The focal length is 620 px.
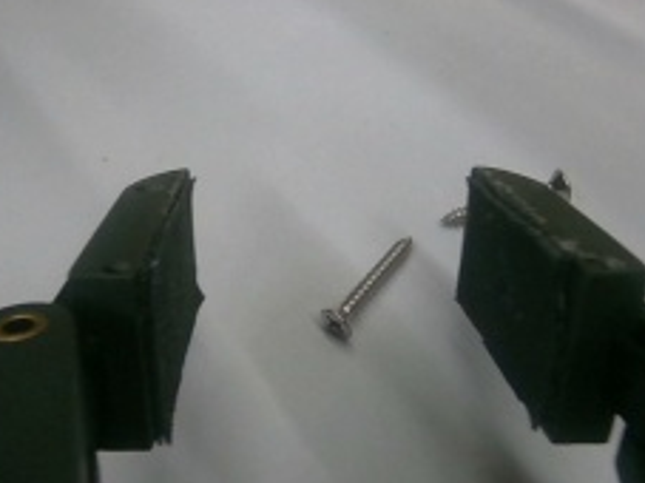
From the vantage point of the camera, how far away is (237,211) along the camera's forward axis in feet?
0.436

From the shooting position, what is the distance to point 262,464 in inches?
4.11

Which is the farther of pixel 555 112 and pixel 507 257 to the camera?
pixel 555 112

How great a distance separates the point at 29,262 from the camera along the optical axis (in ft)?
0.428

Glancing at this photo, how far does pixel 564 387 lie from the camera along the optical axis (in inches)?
2.96

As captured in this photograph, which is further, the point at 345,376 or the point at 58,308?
the point at 345,376

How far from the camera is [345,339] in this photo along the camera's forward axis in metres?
0.115

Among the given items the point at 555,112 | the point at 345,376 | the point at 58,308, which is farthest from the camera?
the point at 555,112

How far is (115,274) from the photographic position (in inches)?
2.79

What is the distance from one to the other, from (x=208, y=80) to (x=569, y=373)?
114 mm

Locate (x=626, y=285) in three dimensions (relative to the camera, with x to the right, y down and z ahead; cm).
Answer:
(3.4, 0.5, 7.1)

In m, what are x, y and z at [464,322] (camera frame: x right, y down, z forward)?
(0.026, 0.015, 0.115)

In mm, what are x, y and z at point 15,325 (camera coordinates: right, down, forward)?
(-35, 10, 68)

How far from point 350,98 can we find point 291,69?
0.060 ft

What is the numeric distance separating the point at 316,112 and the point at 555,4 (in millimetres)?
67

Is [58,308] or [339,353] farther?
[339,353]

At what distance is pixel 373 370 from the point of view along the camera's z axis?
0.366ft

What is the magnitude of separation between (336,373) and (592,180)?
0.066 m

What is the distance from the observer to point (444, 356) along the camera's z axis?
0.366 feet

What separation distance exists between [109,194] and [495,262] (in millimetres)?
89

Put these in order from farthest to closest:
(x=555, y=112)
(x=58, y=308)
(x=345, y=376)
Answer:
(x=555, y=112) > (x=345, y=376) > (x=58, y=308)

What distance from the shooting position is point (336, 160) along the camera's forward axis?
0.137 m
